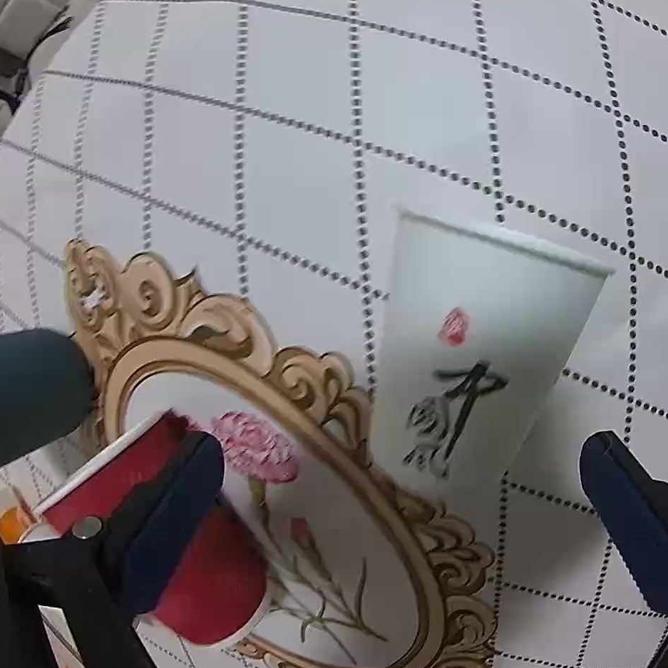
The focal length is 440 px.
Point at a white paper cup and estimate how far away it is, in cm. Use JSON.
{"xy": [489, 309], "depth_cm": 11.7}
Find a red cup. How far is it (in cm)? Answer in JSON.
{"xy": [216, 595], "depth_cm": 16.1}
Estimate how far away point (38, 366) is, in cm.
17.4
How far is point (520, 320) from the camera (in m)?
0.118
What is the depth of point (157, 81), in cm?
19.4
